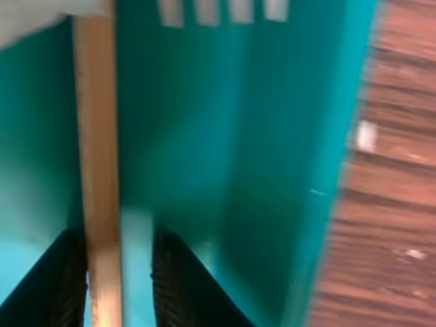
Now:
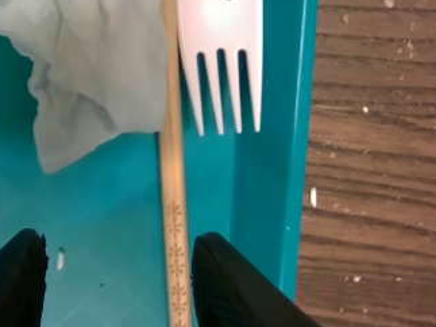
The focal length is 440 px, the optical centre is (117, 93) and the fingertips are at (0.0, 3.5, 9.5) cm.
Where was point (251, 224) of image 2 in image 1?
[258, 176]
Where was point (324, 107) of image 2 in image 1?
out of view
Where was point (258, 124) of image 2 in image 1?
[280, 10]
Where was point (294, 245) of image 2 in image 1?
[324, 216]
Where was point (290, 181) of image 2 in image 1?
[334, 116]
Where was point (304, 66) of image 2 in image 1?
out of view
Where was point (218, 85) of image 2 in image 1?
out of view
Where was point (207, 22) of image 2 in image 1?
out of view
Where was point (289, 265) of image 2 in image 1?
[314, 245]
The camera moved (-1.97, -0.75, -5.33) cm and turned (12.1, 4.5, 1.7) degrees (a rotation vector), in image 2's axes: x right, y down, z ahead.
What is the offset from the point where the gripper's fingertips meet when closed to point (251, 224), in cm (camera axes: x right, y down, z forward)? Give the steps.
Match in image 1: (258, 176)
Lens distortion: small
Corrected for the turn = (258, 176) rotated by (-12.1, -4.5, -1.7) degrees = (232, 271)
Parallax in y = 271 - 224 = 47 px
Pixels from centre = 271 - 93 = 178 px
Depth = (focal length × move down - pixels from centre × move ahead) / parallax = (440 × (-0.75) - 178 × (-5.33)) / 47 = (-330 - (-948.74)) / 47 = 618.74 / 47 = 13.2 cm
Right of the camera = (x - centre x) × depth / focal length = (251 - 117) × 13.2 / 440 = 4.0 cm
Down from the camera = (y - centre y) × depth / focal length = (224 - 93) × 13.2 / 440 = 3.9 cm
From the fingertips = (right, down, depth) - fingertips = (4.0, 3.9, 13.2) - (0.0, 3.5, 9.5) = (4.0, 0.4, 3.7) cm
Between the fingers? no
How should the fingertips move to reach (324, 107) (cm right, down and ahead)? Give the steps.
Match in image 1: out of view, so can't triangulate
Depth by eye ≈ 14.3 cm
Right of the camera = (x - centre x) × depth / focal length = (324 - 117) × 14.3 / 440 = 6.7 cm
Down from the camera = (y - centre y) × depth / focal length = (107 - 93) × 14.3 / 440 = 0.5 cm
From the fingertips = (right, down, depth) - fingertips = (6.7, 0.5, 14.3) - (0.0, 3.5, 9.5) = (6.7, -3.0, 4.8) cm
Between the fingers? no
